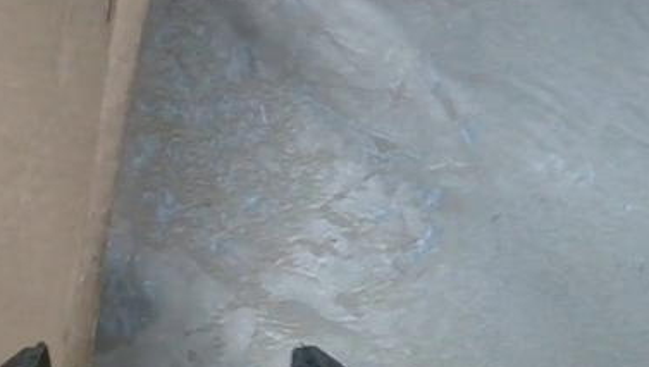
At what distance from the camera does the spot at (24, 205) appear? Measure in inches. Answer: 6.8in
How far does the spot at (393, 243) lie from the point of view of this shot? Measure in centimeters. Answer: 19.3cm
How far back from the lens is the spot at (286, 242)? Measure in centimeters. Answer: 18.8cm
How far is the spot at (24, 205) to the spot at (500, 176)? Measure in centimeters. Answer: 11.8cm
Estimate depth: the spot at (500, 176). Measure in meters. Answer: 0.197m
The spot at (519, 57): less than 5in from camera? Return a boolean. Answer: false
